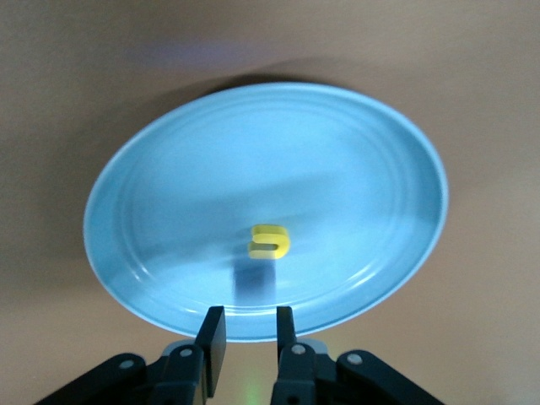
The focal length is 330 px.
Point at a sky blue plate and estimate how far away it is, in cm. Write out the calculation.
Location: (317, 160)
Opposite edges: (85, 244), (445, 178)
Span in pixels = √((445 - 85)² + (244 - 178)²) = 366 px
Actual span ≈ 18.3 cm
Distance from the camera = focal length · actual span / span in pixels = 330 · 18.3 / 366 = 16.5 cm
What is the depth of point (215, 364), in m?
0.137
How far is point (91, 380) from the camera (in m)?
0.100
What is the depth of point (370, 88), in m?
0.155
